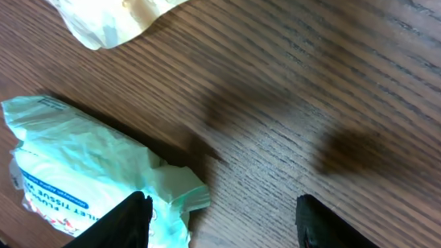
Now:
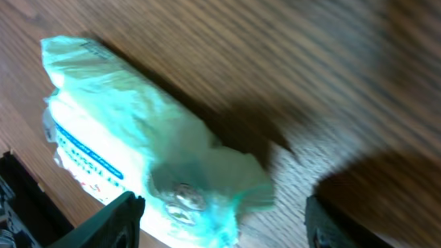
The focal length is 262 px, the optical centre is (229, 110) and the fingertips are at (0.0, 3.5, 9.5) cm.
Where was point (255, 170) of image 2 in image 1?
[191, 177]
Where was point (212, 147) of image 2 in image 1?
[157, 167]
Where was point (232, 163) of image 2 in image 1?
[173, 176]
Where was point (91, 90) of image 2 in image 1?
[51, 138]
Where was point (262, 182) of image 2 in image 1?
[197, 185]
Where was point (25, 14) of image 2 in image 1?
out of view
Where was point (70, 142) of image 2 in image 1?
[37, 185]
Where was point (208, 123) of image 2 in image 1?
[152, 149]
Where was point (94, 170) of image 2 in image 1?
[62, 205]
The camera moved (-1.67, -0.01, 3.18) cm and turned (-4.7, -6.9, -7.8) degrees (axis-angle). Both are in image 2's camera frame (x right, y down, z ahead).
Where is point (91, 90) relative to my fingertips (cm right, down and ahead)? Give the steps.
In image 1: (51, 138)
Lens distortion: small
Corrected for the turn = (51, 138) rotated by (4.7, 6.9, 7.8) degrees = (93, 95)
Shift in y = 95 - 90 = 5 px, too small to triangulate
Depth ≈ 10.1 cm
Right of the camera = (x - centre x) · depth / focal length = (91 - 229) · 10.1 / 262 = -5.3 cm
Down from the camera = (y - centre y) · depth / focal length = (90 - 110) · 10.1 / 262 = -0.8 cm
Offset = (right, down, depth) - fingertips = (-5.3, -0.8, 10.1) - (0.0, 3.5, 9.5) = (-5.3, -4.3, 0.6) cm
Between the fingers? no
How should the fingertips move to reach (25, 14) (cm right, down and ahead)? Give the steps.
In image 1: out of view, so can't triangulate
Depth ≈ 16.2 cm
Right of the camera ≈ -12.8 cm
Down from the camera ≈ -6.1 cm
Offset = (right, down, depth) - fingertips = (-12.8, -6.1, 16.2) - (0.0, 3.5, 9.5) = (-12.8, -9.6, 6.7) cm
Between the fingers? no
